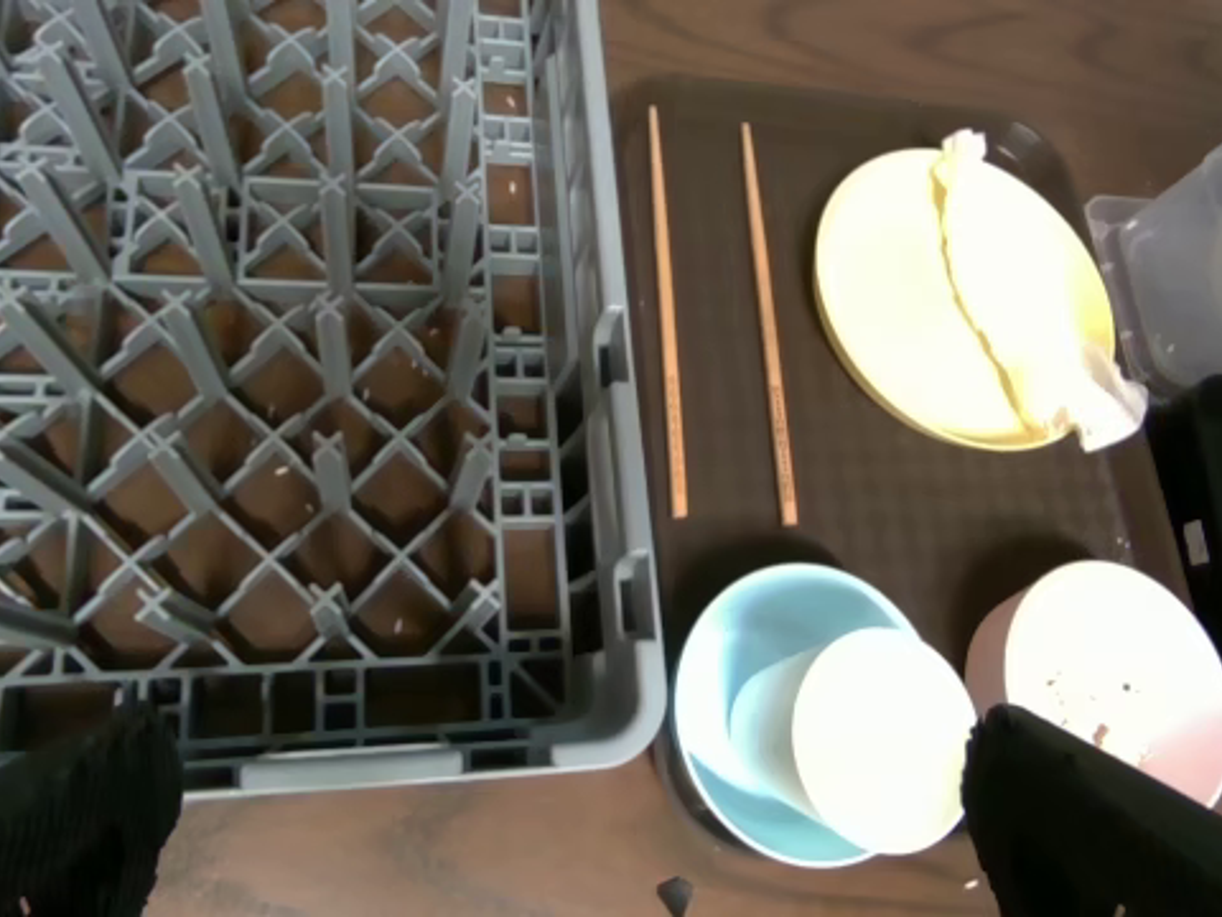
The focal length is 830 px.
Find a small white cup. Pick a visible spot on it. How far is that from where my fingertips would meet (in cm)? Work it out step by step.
Where the fingertips would meet: pixel (552, 753), depth ~ 9.5 cm
Small white cup: pixel (889, 739), depth ~ 29.6 cm
Ahead = object depth - fingertip depth = 29.6 - 9.5 = 20.1 cm
Right of the fingertips ~ 11.9 cm
Down from the fingertips ~ 6.7 cm
Total distance = sqrt(ahead**2 + right**2 + down**2) = sqrt(20.1**2 + 11.9**2 + 6.7**2) = 24.3 cm
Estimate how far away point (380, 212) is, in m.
0.394
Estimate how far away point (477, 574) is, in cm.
36.4
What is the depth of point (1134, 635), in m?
0.400
